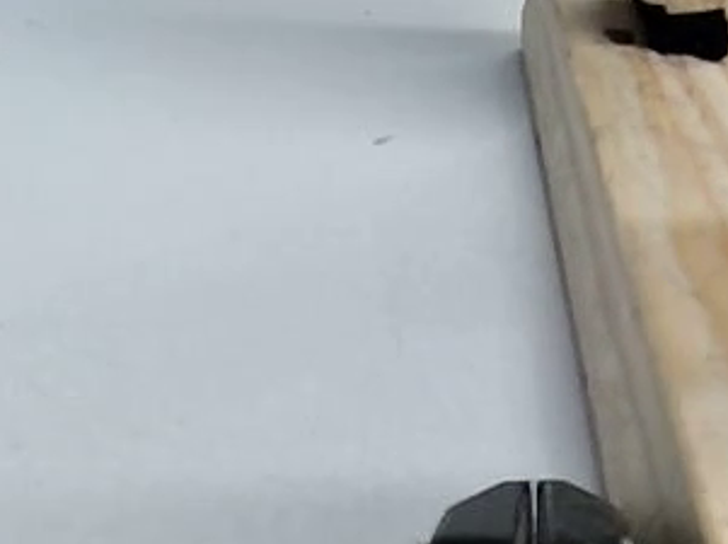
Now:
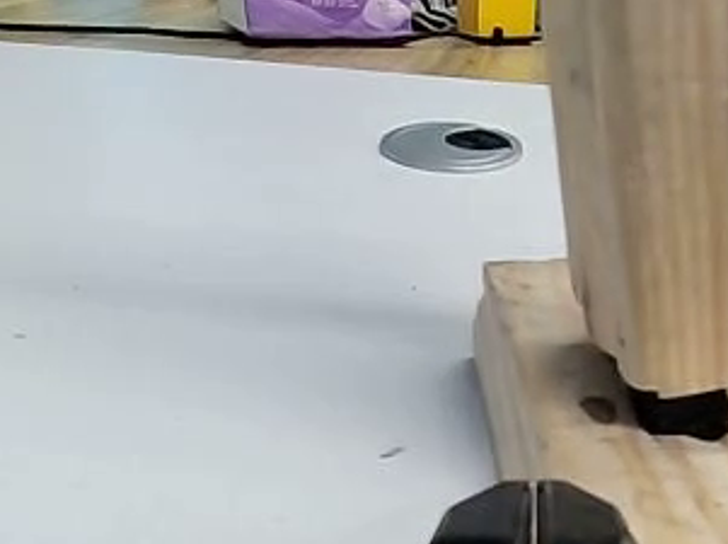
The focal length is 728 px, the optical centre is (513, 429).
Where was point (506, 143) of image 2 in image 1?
out of view
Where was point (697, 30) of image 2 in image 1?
out of view
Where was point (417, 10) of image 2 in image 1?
out of view
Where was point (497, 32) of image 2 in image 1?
out of view
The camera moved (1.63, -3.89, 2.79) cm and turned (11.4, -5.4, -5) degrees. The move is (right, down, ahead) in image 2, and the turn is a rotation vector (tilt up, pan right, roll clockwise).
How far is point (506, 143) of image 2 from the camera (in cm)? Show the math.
In image 1: out of view, so can't triangulate
Depth by eye ≈ 32.1 cm
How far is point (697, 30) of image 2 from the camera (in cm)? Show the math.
In image 1: out of view, so can't triangulate
Depth by eye ≈ 9.9 cm
